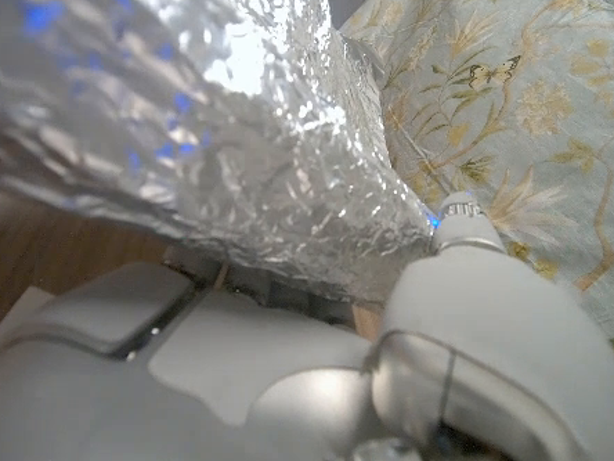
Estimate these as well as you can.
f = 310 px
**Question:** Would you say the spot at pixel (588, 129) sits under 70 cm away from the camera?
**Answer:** yes

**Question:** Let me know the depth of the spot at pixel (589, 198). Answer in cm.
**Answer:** approximately 39.1 cm

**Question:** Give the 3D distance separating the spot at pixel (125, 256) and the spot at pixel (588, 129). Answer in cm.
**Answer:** approximately 56.6 cm

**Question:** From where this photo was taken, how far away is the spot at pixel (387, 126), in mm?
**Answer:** approximately 724 mm

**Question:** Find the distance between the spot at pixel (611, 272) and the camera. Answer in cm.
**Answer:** approximately 35.6 cm

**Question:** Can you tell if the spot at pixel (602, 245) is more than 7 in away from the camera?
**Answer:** yes

